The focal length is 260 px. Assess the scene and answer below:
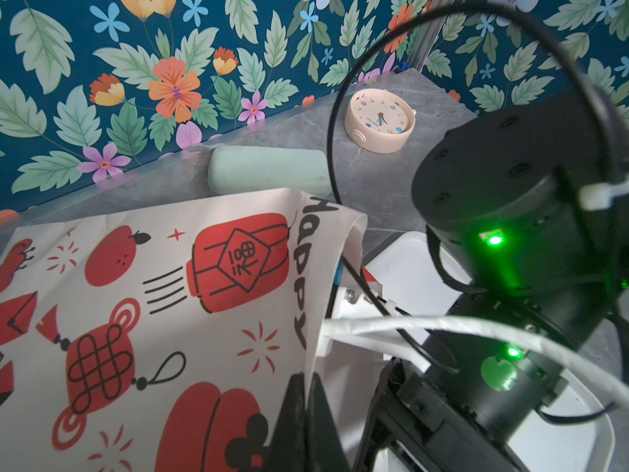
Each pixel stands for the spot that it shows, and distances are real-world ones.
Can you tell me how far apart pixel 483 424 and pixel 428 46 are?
2.513ft

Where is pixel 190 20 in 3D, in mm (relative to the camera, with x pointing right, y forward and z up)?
(-152, 322, 247)

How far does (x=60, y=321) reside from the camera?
0.599 feet

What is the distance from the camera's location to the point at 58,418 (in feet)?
0.504

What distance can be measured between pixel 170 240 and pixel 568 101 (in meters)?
0.224

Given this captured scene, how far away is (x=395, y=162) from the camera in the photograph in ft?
1.571

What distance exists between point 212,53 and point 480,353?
17.04 inches

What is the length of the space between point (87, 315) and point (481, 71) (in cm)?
79.4

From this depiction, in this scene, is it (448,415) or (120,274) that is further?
(120,274)

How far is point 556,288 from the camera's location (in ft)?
0.405

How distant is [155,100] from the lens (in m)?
0.354

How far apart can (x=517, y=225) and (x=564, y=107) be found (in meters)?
0.042

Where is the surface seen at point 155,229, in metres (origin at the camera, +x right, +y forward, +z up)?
(-0.124, 0.201, 0.005)

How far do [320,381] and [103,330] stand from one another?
0.168m

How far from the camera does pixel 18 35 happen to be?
9.42 inches

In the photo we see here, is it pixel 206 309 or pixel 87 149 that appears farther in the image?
pixel 87 149

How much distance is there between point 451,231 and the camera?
110 mm

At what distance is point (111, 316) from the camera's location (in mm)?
174

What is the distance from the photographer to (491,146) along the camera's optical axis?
0.110 meters

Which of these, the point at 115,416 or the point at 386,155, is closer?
the point at 115,416

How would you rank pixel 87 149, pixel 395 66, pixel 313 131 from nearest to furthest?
pixel 87 149 → pixel 313 131 → pixel 395 66

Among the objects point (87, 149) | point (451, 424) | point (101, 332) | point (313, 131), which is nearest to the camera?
point (451, 424)

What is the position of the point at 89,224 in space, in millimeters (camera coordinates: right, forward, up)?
(-204, 234, 10)
